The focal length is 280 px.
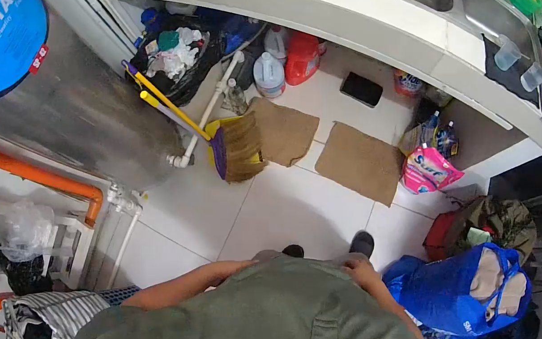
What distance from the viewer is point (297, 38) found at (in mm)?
1179

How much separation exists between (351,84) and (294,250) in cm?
88.3

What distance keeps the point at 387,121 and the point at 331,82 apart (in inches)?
14.36

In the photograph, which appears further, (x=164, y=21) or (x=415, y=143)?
(x=415, y=143)

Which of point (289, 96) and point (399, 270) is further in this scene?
point (289, 96)

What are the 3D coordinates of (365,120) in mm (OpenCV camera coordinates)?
(479, -242, 1324)

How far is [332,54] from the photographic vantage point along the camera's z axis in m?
1.361

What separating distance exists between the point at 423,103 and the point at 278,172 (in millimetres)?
870

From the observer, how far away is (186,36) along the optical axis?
1.038 m

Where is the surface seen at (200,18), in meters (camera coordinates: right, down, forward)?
(-0.298, -0.651, 1.032)

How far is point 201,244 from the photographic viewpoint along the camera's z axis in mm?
1259

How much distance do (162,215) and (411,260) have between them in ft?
3.985

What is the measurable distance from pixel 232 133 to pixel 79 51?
82.0 cm

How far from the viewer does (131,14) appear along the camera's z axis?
0.963 m

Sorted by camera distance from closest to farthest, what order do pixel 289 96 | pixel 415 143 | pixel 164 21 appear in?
pixel 164 21 → pixel 415 143 → pixel 289 96

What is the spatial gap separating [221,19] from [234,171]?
0.693 m

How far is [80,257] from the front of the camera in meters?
1.012

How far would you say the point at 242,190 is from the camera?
51.12 inches

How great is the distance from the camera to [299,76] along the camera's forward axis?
133.4 centimetres

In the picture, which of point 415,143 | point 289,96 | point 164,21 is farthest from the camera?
point 289,96

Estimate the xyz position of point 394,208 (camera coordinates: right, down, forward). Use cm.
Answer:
(60.6, 19.8, 124.3)

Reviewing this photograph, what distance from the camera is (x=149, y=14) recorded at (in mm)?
1035
